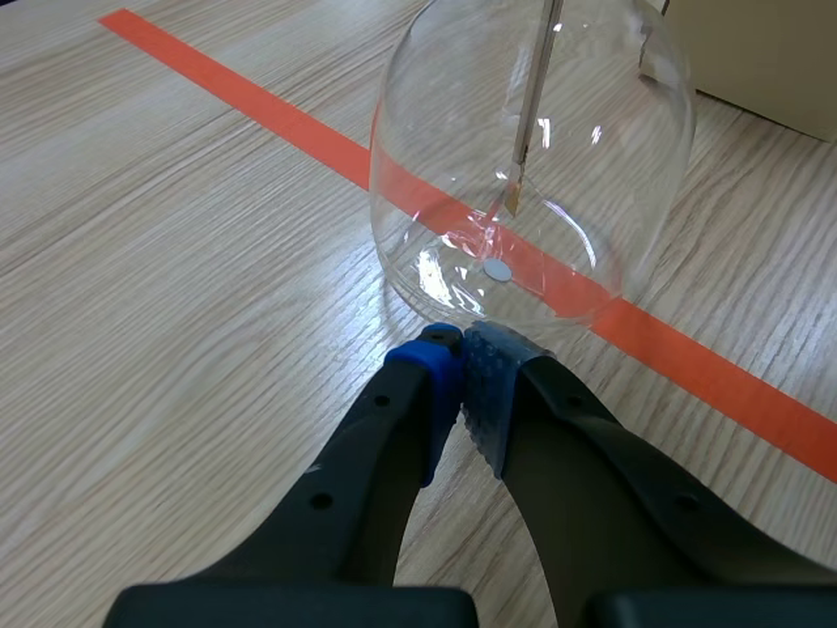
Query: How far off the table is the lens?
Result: It's 155 mm up.
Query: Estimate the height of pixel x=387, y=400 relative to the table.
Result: It's 51 mm up.
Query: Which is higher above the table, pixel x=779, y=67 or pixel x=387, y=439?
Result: Pixel x=387, y=439 is higher.
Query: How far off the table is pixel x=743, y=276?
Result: Its height is 0 mm.
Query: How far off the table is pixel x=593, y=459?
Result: Its height is 63 mm.
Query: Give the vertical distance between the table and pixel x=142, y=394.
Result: It's 0 mm up.
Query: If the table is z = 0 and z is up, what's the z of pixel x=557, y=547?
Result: It's 37 mm up.
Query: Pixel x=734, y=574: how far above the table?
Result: It's 82 mm up.
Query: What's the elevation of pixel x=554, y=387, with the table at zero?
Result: It's 52 mm up.
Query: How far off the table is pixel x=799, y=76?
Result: Its height is 22 mm.
